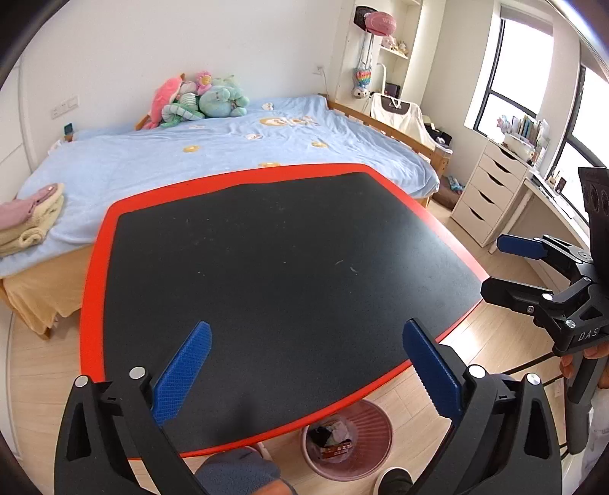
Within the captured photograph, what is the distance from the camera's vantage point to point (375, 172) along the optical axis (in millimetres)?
639

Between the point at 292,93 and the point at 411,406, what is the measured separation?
1.908m

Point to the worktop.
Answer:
(91, 305)

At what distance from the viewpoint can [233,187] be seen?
1.569ft

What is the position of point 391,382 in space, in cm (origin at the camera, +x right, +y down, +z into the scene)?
(28.2, 41.6, 67.3)

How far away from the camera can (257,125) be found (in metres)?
1.024

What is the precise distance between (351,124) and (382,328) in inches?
49.50

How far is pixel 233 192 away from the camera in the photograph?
46.4cm

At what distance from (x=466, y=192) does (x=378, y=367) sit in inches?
62.20

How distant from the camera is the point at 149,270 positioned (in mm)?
299

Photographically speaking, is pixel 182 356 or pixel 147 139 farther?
pixel 147 139

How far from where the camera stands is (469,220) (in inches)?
53.27

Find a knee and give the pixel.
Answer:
(238, 470)

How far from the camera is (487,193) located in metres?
1.166

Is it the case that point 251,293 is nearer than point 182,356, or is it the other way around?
point 182,356

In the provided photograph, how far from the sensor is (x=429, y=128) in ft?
5.373

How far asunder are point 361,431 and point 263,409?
49.4cm

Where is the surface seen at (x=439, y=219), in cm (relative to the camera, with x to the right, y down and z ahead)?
(92.4, -27.0, 144.2)

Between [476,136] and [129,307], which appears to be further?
[476,136]
